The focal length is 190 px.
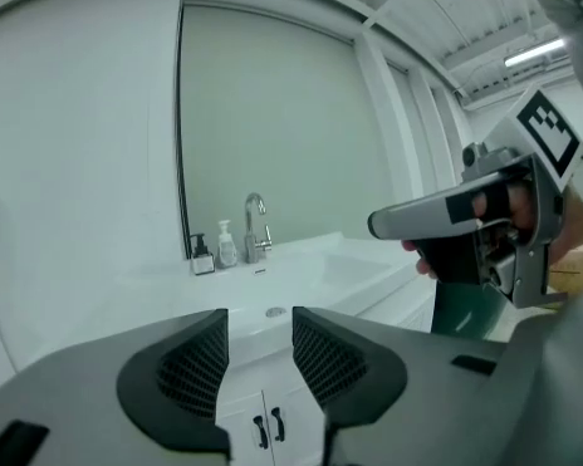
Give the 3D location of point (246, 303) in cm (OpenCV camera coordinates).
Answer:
(-14.1, 23.3, 59.2)

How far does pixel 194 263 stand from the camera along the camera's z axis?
55.0 centimetres

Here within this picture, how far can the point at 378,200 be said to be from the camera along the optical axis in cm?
137.6

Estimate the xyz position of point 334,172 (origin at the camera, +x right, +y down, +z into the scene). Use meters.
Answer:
(0.278, -0.375, 1.161)

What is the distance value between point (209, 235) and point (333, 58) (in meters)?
1.675

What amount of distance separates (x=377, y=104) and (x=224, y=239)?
1.680m

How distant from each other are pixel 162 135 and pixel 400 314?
3.194 ft

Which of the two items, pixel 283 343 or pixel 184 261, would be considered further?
pixel 184 261

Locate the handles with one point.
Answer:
(263, 435)

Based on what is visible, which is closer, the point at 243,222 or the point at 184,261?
the point at 184,261

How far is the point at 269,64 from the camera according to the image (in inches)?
36.95

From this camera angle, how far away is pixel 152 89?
520mm

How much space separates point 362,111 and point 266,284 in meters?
1.489

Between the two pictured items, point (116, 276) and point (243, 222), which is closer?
point (116, 276)

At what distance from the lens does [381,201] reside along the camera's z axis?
1.391 meters

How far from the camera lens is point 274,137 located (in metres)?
0.958

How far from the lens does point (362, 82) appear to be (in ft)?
4.479

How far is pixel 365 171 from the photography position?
51.35 inches
